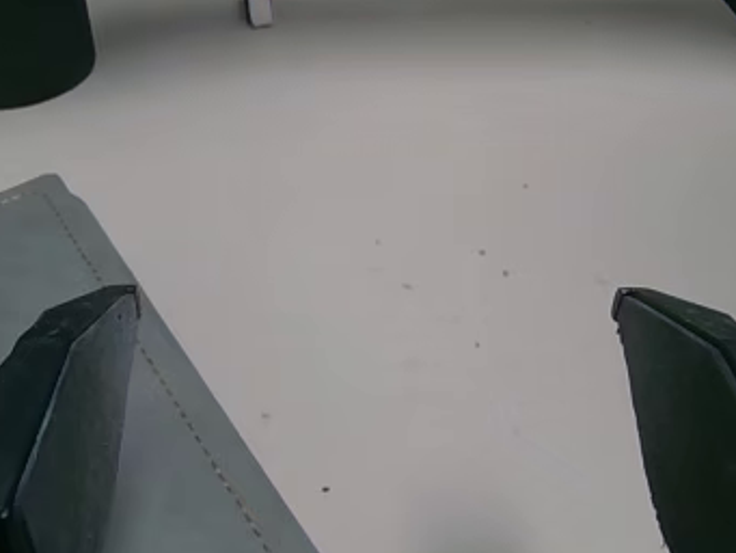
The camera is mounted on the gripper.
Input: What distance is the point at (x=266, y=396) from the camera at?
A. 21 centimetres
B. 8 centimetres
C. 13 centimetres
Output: A
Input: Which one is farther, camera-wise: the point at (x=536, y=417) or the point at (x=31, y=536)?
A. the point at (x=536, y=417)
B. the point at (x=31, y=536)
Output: A
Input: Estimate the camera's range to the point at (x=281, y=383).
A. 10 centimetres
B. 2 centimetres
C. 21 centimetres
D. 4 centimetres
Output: C
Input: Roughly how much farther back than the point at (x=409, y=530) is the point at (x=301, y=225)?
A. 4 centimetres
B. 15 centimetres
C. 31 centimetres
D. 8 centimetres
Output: D
